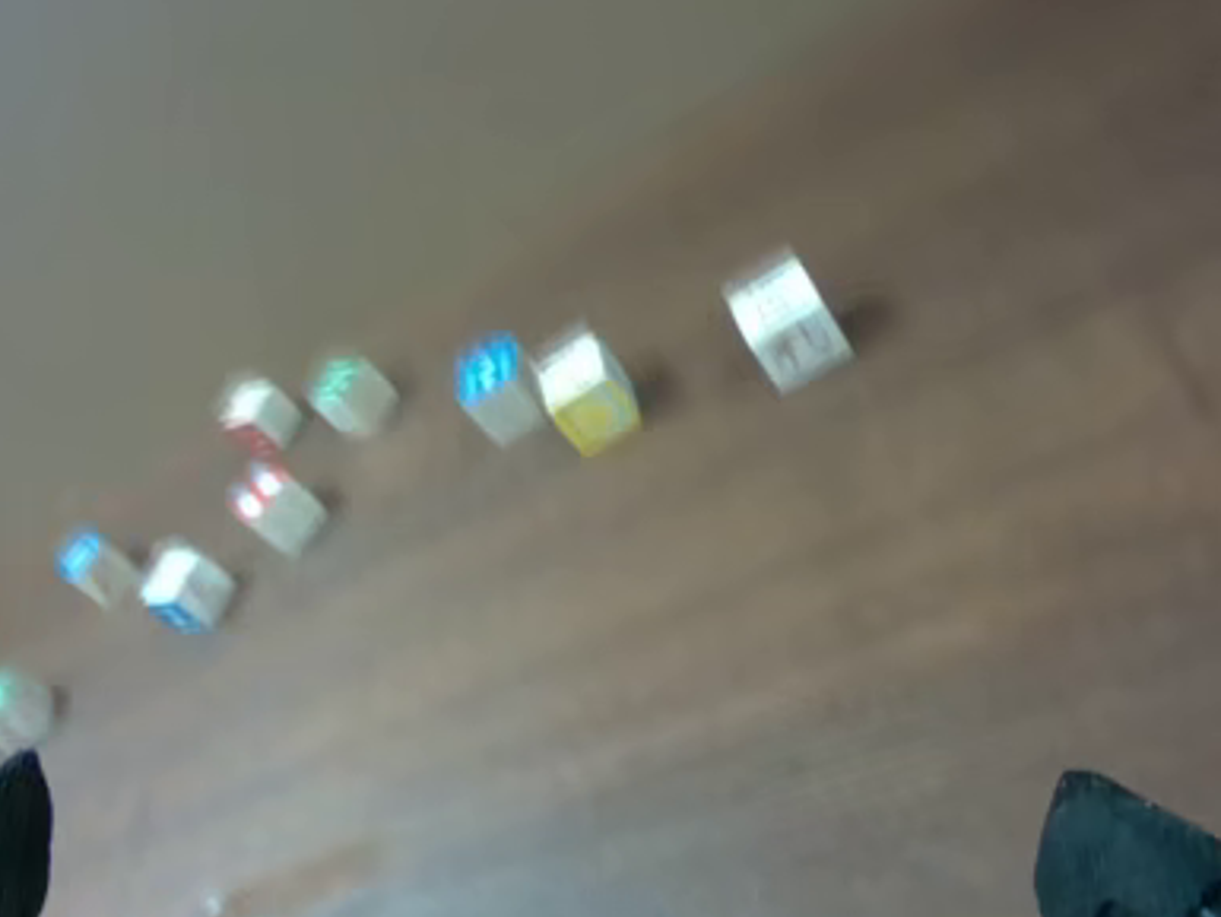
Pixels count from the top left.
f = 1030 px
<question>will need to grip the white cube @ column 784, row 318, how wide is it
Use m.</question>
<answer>0.029 meters</answer>
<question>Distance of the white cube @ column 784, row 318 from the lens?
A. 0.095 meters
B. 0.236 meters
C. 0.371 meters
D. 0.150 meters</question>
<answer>C</answer>
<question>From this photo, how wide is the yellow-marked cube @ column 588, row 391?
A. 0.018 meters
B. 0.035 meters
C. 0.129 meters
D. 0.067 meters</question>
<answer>B</answer>
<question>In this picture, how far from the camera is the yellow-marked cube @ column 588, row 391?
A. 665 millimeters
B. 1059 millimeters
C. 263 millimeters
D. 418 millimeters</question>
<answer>D</answer>
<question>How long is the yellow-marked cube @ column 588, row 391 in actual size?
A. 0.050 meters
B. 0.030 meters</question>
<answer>A</answer>
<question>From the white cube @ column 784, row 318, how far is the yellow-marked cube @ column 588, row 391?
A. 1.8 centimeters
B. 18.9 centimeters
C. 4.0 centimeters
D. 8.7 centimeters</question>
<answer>D</answer>
